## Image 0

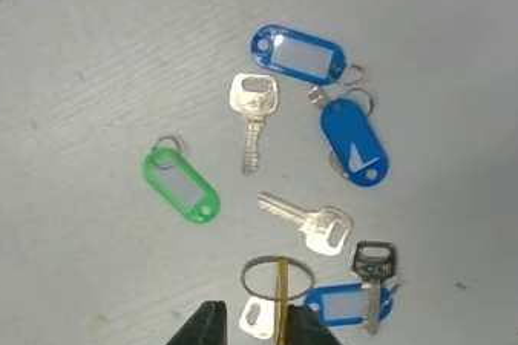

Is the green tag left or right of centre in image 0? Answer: Left.
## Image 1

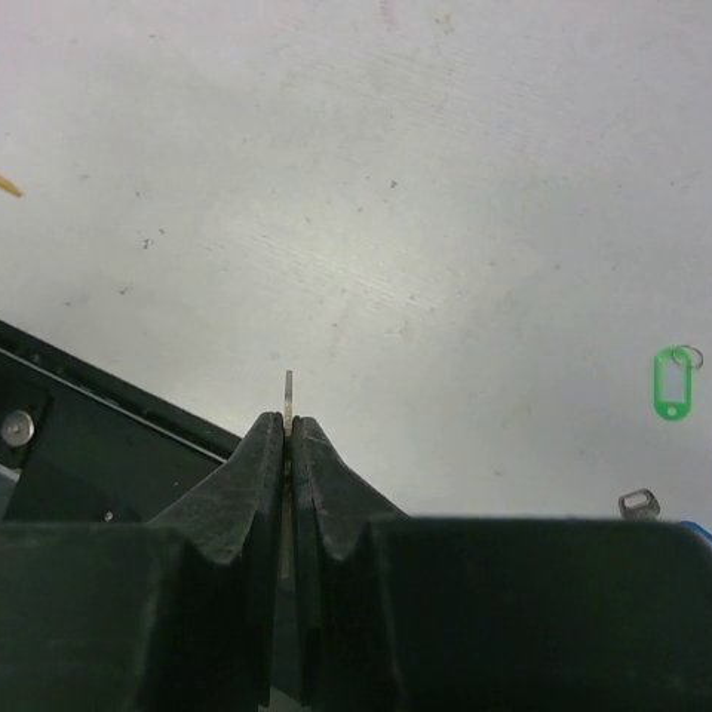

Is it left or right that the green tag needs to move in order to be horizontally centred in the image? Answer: Left.
